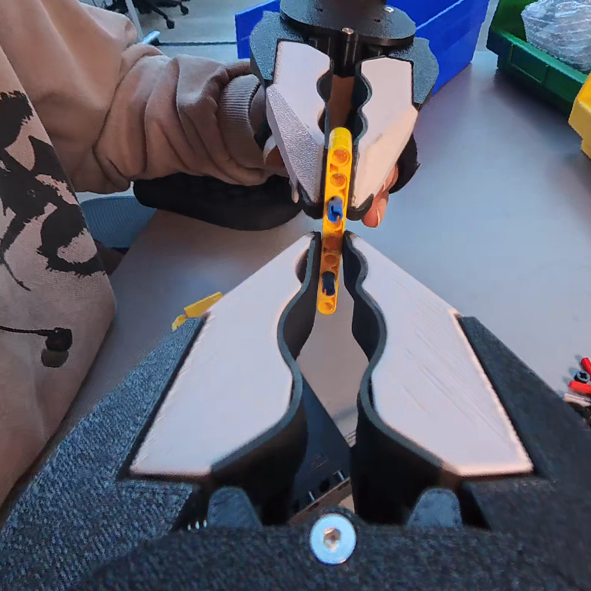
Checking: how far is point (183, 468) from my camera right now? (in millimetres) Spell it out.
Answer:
sixty-seven millimetres
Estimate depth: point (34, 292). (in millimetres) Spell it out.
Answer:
two hundred forty-eight millimetres
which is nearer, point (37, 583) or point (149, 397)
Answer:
point (37, 583)
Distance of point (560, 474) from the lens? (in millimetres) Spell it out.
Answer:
sixty millimetres
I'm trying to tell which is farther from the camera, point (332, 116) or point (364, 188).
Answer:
point (332, 116)
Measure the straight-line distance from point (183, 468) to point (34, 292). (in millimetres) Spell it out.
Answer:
two hundred twenty-four millimetres
